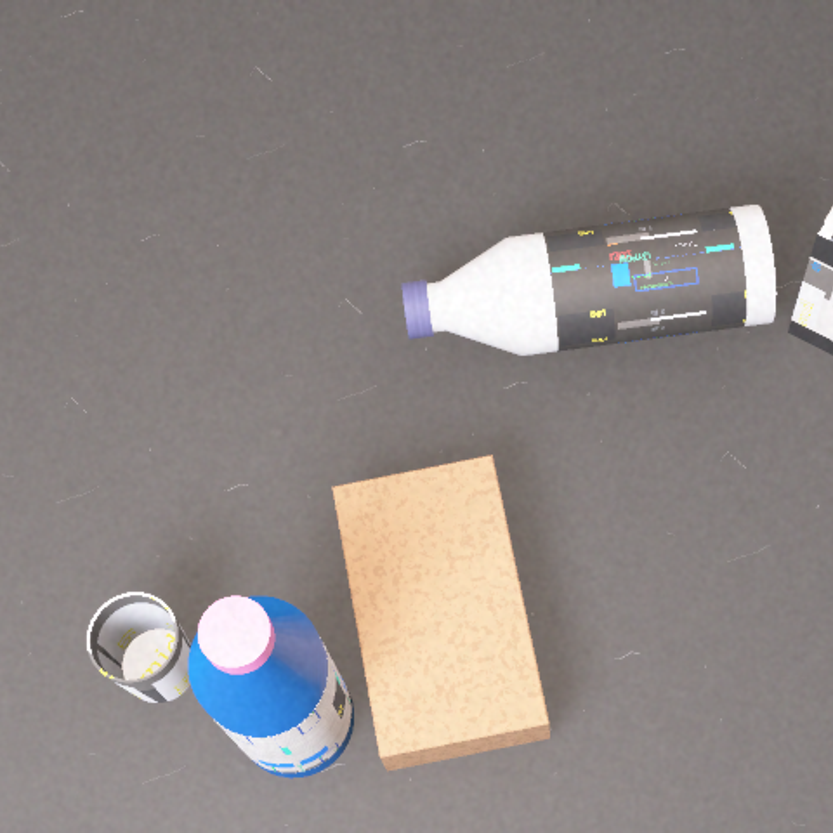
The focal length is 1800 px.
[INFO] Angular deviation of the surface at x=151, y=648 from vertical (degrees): 90
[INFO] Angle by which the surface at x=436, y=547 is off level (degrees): 0
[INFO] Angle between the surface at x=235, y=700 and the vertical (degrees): 25
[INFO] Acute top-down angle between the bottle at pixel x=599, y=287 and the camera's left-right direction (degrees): 6
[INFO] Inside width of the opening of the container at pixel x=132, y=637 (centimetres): 4
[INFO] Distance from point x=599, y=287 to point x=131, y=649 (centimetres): 30
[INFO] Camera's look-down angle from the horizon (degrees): 69
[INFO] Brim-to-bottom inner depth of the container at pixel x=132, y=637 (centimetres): 6
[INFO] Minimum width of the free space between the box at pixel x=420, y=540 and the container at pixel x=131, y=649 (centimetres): 8
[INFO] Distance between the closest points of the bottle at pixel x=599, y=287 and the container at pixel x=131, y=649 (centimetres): 19
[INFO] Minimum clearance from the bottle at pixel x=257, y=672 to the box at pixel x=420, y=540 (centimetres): 1
